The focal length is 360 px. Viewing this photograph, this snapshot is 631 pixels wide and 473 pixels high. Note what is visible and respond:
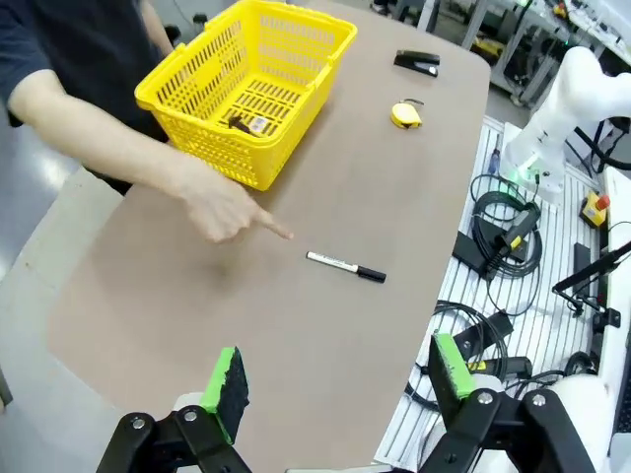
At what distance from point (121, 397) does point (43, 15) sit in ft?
2.09

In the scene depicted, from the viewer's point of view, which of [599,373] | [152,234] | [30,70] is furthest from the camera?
[599,373]

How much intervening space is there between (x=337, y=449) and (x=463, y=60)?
3.321ft

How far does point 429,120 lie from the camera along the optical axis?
2.474 ft

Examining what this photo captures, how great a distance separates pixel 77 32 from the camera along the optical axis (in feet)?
1.44

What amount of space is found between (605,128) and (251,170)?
7.669 ft

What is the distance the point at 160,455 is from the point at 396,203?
61.5 centimetres

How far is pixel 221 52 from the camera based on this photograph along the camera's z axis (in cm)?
62.1

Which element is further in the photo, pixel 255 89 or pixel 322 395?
pixel 255 89

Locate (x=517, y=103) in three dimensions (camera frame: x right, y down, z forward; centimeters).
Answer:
(144.9, -96.1, 213.4)

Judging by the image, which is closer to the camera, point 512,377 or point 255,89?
point 512,377

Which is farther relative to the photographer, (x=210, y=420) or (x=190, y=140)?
(x=190, y=140)

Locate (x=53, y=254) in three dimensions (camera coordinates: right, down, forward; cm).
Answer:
(-130.5, 8.0, 145.8)

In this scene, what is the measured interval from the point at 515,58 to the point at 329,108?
2.28 metres

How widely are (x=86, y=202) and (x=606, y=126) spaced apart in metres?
3.06

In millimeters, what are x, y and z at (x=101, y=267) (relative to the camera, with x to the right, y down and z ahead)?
(-378, 51, 556)

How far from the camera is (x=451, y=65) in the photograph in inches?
33.98

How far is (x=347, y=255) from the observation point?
0.60m

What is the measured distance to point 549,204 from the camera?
868mm

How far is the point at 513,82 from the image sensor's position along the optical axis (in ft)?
6.84

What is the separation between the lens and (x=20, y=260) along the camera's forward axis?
1.42 m

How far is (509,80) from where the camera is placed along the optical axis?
2.08 meters

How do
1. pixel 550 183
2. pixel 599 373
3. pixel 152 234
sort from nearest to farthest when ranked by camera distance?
pixel 152 234 → pixel 599 373 → pixel 550 183
